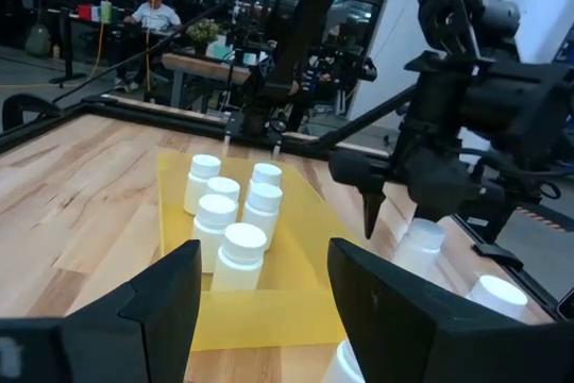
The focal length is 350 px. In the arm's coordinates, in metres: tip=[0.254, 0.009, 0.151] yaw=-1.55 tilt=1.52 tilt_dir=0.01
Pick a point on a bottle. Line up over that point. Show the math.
Bottle: at (240, 250)
Going straight down, the gripper lands: below the picture
Gap right in the picture ≈ 0.009 m
Gap up in the picture ≈ 0.142 m
Picture right, in the arm's axes = (cos(yaw), sin(yaw)) = (cos(-1.55), sin(-1.55)) = (0.021, -1.000)
Picture up, in the arm's axes = (-sin(yaw), cos(yaw)) = (1.000, 0.021)
Move = gap right × picture right + gap up × picture up = 0.009 × (0.021, -1.000) + 0.142 × (1.000, 0.021) = (0.142, -0.006) m
Target = tip + move = (0.254, 0.009) + (0.142, -0.006) = (0.396, 0.003) m
Distance to move = √(0.142² + (-0.006)²) = 0.142 m
Lined up before the move (within 0.02 m)? 0.142 ≥ 0.02, so no
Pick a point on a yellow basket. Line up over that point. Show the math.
Yellow basket: at (283, 314)
Going straight down, the gripper lands: below the picture
Gap right in the picture ≈ 0.047 m
Gap up in the picture ≈ 0.108 m
Picture right, in the arm's axes = (cos(yaw), sin(yaw)) = (cos(-1.55), sin(-1.55)) = (0.021, -1.000)
Picture up, in the arm's axes = (-sin(yaw), cos(yaw)) = (1.000, 0.021)
Move = gap right × picture right + gap up × picture up = 0.047 × (0.021, -1.000) + 0.108 × (1.000, 0.021) = (0.109, -0.045) m
Target = tip + move = (0.254, 0.009) + (0.109, -0.045) = (0.363, -0.036) m
Distance to move = √(0.109² + (-0.045)²) = 0.118 m
Lined up before the move (within 0.02 m)? 0.118 ≥ 0.02, so no
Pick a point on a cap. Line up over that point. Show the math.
Cap: at (205, 168)
Going straight down, the gripper lands: below the picture
Gap right in the picture ≈ -0.034 m
Gap up in the picture ≈ 0.299 m
Picture right, in the arm's axes = (cos(yaw), sin(yaw)) = (cos(-1.55), sin(-1.55)) = (0.021, -1.000)
Picture up, in the arm's axes = (-sin(yaw), cos(yaw)) = (1.000, 0.021)
Move = gap right × picture right + gap up × picture up = -0.034 × (0.021, -1.000) + 0.299 × (1.000, 0.021) = (0.298, 0.040) m
Target = tip + move = (0.254, 0.009) + (0.298, 0.040) = (0.552, 0.049) m
Distance to move = √(0.298² + 0.040²) = 0.301 m
Lined up before the move (within 0.02 m)? 0.301 ≥ 0.02, so no
